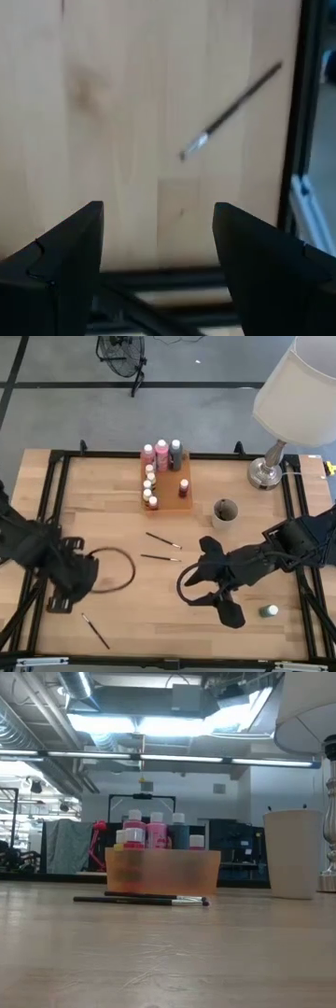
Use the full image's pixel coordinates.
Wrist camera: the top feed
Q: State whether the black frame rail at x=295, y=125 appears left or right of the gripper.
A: Right
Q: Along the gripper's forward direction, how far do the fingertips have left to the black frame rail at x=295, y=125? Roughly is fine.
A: Roughly 10 in
